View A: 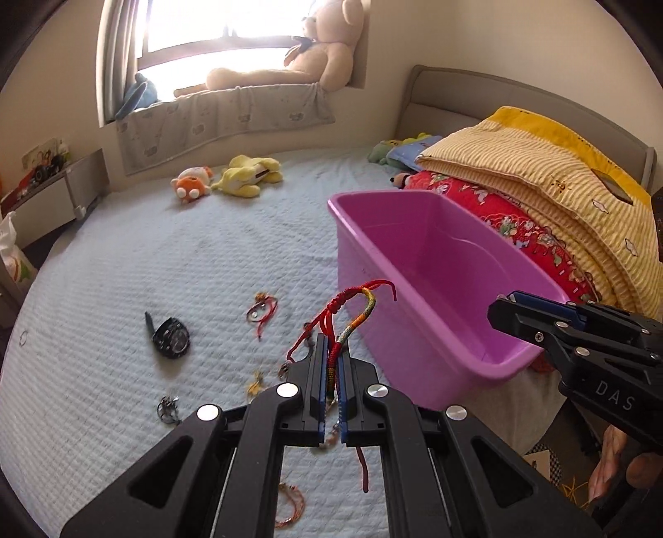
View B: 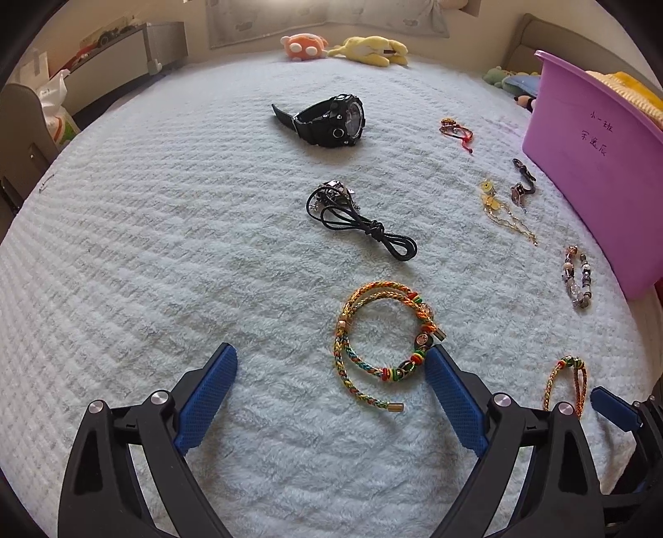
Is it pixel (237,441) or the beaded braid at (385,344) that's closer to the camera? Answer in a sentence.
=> Comparing pixel (237,441) and the beaded braid at (385,344), the smaller distance from the camera belongs to pixel (237,441).
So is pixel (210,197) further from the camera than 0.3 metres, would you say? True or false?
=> False
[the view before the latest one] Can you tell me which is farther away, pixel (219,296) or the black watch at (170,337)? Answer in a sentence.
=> Of pixel (219,296) and the black watch at (170,337), the one farther from the camera is pixel (219,296).
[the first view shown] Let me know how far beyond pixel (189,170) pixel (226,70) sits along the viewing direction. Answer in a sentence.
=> Pixel (226,70) sits deeper in the scene than pixel (189,170), by 0.123 metres.
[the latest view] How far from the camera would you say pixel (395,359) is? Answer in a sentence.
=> Pixel (395,359) is at a depth of 0.114 metres.
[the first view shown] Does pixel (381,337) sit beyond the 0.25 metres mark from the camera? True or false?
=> True
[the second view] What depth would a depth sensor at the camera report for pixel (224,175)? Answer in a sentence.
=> The camera is separated from pixel (224,175) by 0.190 metres.
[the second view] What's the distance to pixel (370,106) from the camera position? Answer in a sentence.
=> The image puts pixel (370,106) at a depth of 0.298 metres.
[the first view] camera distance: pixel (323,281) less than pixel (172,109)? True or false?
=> True
